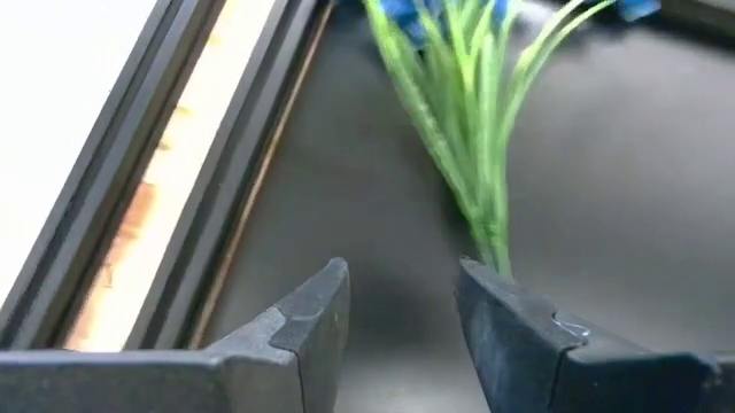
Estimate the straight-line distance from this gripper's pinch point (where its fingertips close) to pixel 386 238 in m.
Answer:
0.081

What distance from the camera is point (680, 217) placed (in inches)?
7.87

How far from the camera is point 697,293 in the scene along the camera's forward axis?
0.189 metres

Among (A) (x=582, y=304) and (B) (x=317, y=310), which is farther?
(A) (x=582, y=304)

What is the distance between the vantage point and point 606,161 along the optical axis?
200 millimetres

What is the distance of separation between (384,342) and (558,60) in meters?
0.183

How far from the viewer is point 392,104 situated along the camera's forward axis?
0.656ft

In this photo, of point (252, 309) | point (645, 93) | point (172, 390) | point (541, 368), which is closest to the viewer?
point (172, 390)

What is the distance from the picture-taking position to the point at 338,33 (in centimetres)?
20.8

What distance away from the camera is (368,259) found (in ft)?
0.615

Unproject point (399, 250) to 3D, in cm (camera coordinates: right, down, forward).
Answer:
(1.4, 2.1, 18.9)

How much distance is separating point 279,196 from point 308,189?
0.049ft

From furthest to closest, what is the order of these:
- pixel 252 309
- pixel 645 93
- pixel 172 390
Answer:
pixel 645 93 → pixel 252 309 → pixel 172 390

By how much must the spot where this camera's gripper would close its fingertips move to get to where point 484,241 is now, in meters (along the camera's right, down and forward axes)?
(0.045, -0.004, 0.073)

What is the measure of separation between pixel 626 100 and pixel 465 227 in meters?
0.121

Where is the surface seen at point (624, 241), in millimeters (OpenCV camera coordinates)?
(134, 17, 195)

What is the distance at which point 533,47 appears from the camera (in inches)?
8.15

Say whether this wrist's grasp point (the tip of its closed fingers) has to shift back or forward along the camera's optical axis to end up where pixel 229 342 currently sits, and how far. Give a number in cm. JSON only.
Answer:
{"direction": "back", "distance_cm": 5.0}

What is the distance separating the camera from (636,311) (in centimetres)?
18.9

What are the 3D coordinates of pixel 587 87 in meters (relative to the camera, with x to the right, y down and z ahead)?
(0.122, -0.069, 0.208)

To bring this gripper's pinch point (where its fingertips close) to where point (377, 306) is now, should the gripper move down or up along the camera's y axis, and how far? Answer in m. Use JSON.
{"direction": "down", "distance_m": 0.029}

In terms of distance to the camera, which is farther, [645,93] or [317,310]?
[645,93]

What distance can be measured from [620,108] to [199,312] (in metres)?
0.245

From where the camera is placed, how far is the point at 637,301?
0.190 meters

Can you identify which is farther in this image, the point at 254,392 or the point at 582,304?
the point at 582,304

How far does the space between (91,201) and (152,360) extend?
0.550ft
